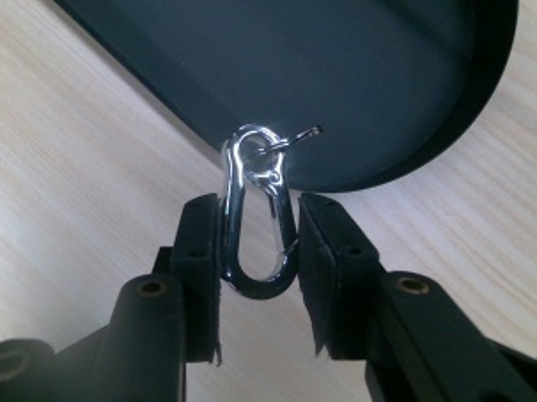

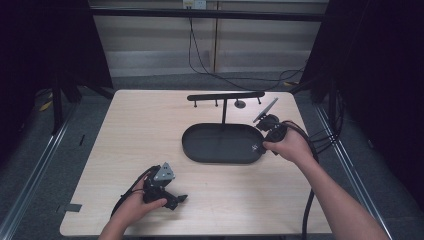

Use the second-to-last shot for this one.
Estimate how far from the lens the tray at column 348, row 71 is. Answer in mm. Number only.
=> 200
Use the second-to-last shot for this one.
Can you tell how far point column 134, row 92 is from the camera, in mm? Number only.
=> 196
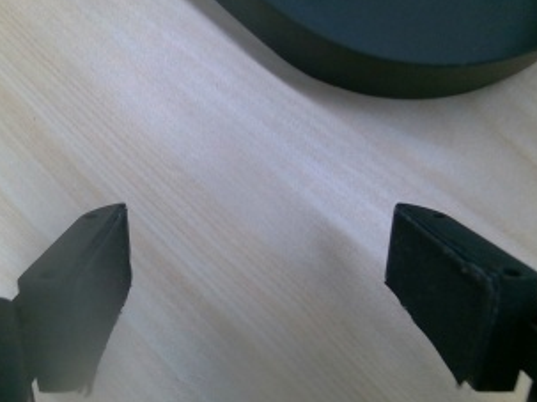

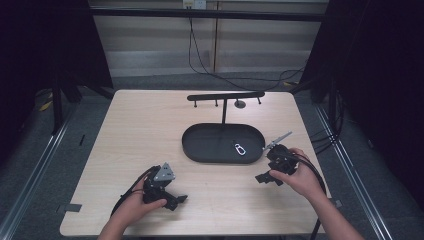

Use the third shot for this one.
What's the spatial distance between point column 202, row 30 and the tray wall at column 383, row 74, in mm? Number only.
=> 73
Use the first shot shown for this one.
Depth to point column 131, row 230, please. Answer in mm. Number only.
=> 201
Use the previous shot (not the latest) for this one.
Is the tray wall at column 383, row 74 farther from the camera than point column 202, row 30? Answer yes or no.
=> no
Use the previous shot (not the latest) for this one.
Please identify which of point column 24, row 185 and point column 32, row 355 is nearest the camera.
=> point column 32, row 355
